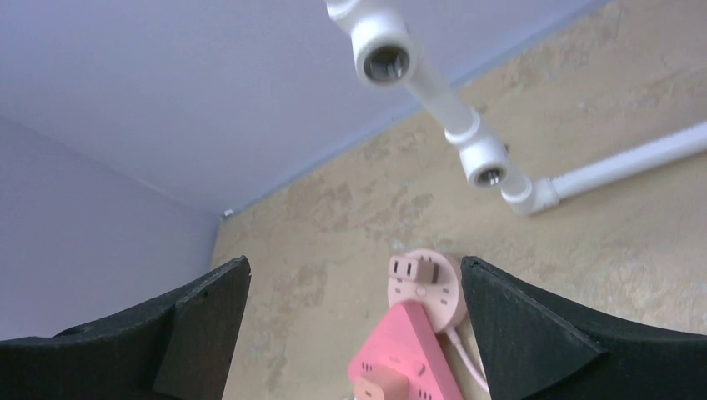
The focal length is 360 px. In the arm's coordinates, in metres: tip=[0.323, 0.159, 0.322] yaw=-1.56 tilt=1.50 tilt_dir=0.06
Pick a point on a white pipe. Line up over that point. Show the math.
White pipe: at (681, 145)
Where the gripper would land: (569, 388)
Error right in the image: about 0.171 m
Error up in the image: about 0.180 m
Image right, in the arm's axes = (cos(yaw), sin(yaw)) = (cos(-1.56), sin(-1.56)) = (0.011, -1.000)
Image up, in the arm's axes = (-sin(yaw), cos(yaw)) = (1.000, 0.011)
Move = error right * image right + error up * image up = 0.171 * (0.011, -1.000) + 0.180 * (1.000, 0.011) = (0.182, -0.169) m
New position = tip + move = (0.323, 0.159) + (0.182, -0.169) = (0.505, -0.010) m
Distance to move = sqrt(0.182^2 + (-0.169)^2) = 0.248 m
Lined up before moving (within 0.02 m)? 0.248 >= 0.02, so no
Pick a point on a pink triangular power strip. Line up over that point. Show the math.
Pink triangular power strip: at (401, 347)
Where the gripper would land: (569, 388)
Error right in the image: about -0.141 m
Error up in the image: about 0.053 m
Image right, in the arm's axes = (cos(yaw), sin(yaw)) = (cos(-1.56), sin(-1.56)) = (0.011, -1.000)
Image up, in the arm's axes = (-sin(yaw), cos(yaw)) = (1.000, 0.011)
Move = error right * image right + error up * image up = -0.141 * (0.011, -1.000) + 0.053 * (1.000, 0.011) = (0.051, 0.142) m
New position = tip + move = (0.323, 0.159) + (0.051, 0.142) = (0.374, 0.301) m
Distance to move = sqrt(0.051^2 + 0.142^2) = 0.151 m
Lined up before moving (within 0.02 m)? 0.151 >= 0.02, so no
